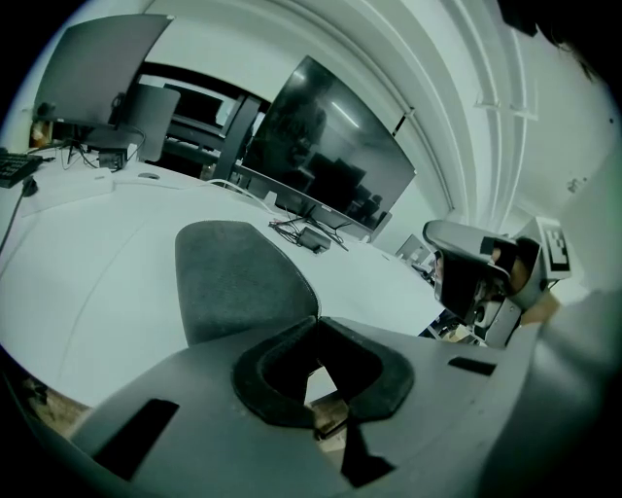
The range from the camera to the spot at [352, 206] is 54.3cm.
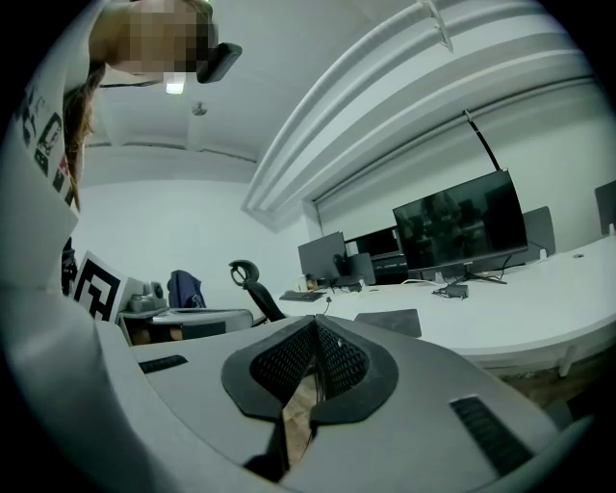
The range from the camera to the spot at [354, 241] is 148.4cm.
